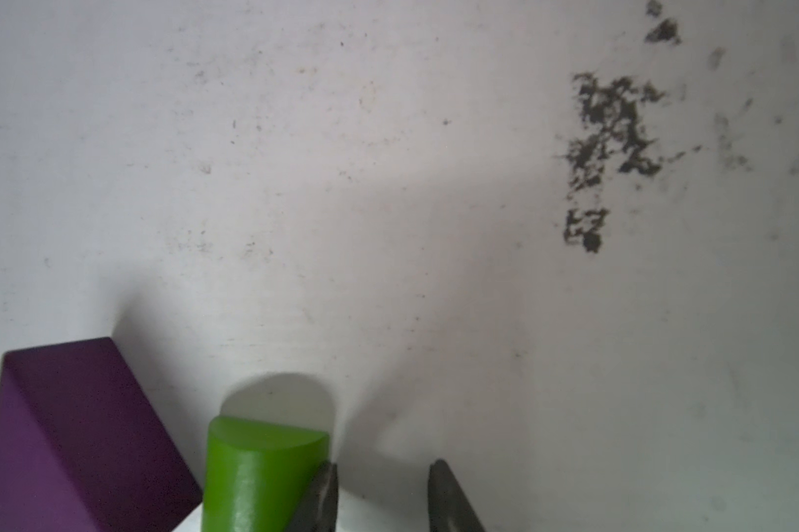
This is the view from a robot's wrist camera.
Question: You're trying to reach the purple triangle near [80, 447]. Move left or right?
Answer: left

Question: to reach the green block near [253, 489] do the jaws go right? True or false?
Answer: false

